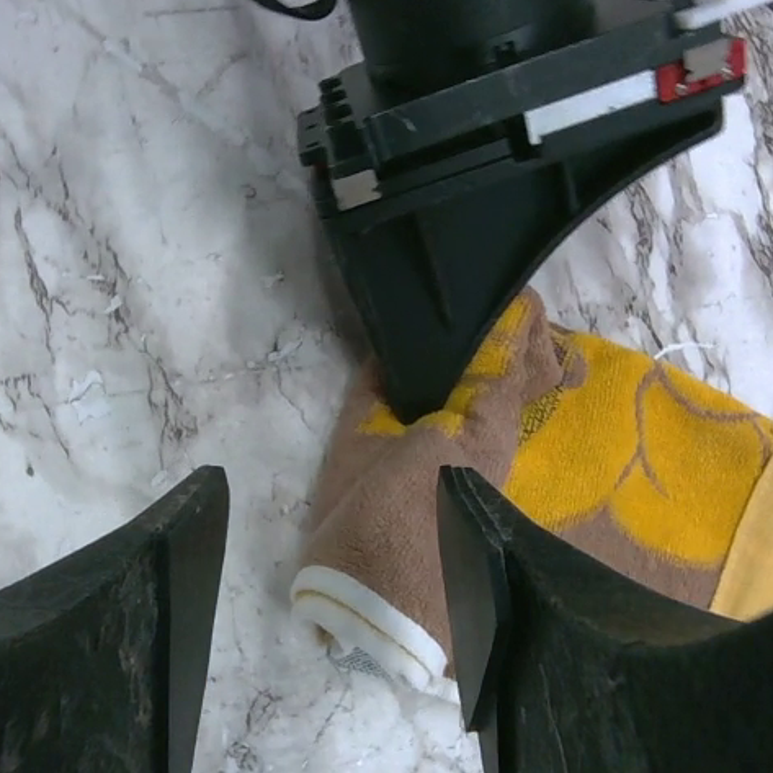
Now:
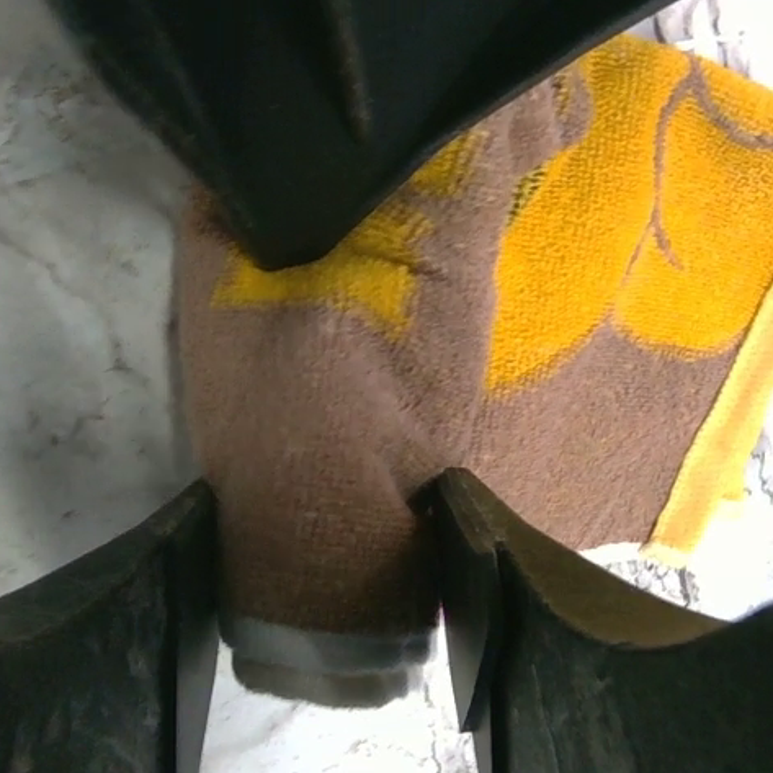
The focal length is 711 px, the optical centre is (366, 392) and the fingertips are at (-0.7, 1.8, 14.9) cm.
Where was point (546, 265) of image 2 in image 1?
[561, 463]
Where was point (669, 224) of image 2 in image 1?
[653, 462]
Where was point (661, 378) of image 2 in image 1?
[657, 575]
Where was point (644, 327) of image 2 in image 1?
[639, 531]
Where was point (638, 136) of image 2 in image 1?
[621, 395]
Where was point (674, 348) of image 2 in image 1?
[665, 553]
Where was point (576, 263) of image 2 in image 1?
[580, 464]
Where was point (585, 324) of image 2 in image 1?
[587, 503]
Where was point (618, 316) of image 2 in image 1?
[616, 514]
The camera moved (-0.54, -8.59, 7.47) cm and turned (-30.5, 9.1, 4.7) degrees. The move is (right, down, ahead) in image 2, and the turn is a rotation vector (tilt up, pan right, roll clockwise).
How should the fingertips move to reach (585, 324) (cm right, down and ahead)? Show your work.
Match in image 1: (587, 503)
Lens distortion: small
Corrected for the turn = (587, 503) rotated by (30.5, -9.1, -4.7) degrees = (469, 98)
Parallax in y = 98 − 324 = -226 px
Pixels from centre = 98 − 392 = -294 px
Depth = (focal length × move down − pixels from centre × move ahead) ÷ parallax = (711 × (-8.59) − (-294) × 7.47) ÷ (-226) = (-6107.49 − (-2196.18)) ÷ (-226) = -3911.31 ÷ (-226) = 17.3 cm
Right of the camera = (x − centre x) × depth ÷ focal length = (585 − 366) × 17.3 ÷ 711 = 5.3 cm
Down from the camera = (y − centre y) × depth ÷ focal length = (324 − 392) × 17.3 ÷ 711 = -1.7 cm
Offset = (right, down, depth) − fingertips = (5.3, -1.7, 17.3) − (-0.7, 1.8, 14.9) = (6.0, -3.5, 2.4) cm
Between the fingers? no
